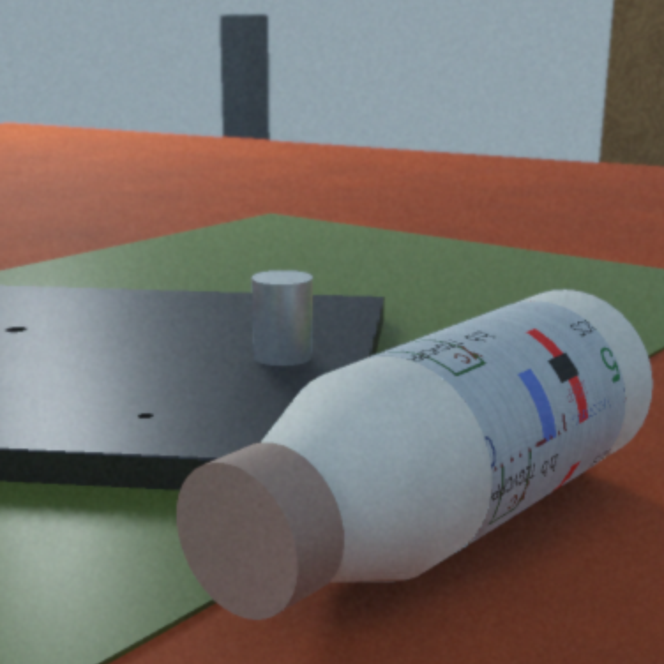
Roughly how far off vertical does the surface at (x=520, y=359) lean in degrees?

56

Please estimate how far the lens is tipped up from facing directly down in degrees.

74

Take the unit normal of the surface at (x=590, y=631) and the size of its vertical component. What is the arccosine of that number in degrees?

0

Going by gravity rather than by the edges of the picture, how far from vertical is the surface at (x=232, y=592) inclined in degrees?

0

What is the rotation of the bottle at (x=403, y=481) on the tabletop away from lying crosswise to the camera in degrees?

51

